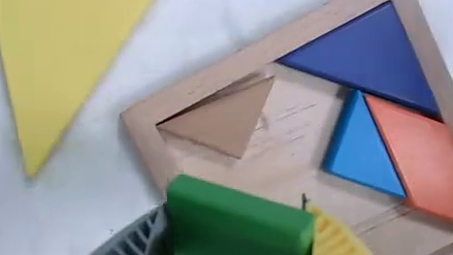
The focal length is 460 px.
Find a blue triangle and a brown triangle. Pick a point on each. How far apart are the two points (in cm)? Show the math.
Blue triangle: pixel (366, 54), depth ≈ 17.5 cm
Brown triangle: pixel (222, 124), depth ≈ 17.9 cm
Gap across the image ≈ 6.0 cm
Depth gap = 17.9 - 17.5 = 0.4 cm
Distance = sqrt(gap across the image^2 + depth gap^2) = sqrt(6.0^2 + 0.4^2) = 6.0 cm
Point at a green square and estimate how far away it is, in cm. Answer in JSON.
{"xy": [240, 243], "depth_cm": 11.2}
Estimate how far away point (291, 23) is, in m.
0.17
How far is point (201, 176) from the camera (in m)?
0.18
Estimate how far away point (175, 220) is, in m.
0.12
